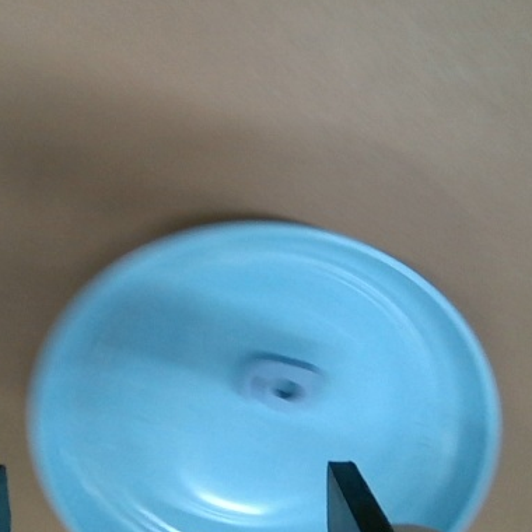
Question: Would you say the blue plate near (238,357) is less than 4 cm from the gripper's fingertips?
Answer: Nope

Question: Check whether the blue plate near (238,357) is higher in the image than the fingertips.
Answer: Yep

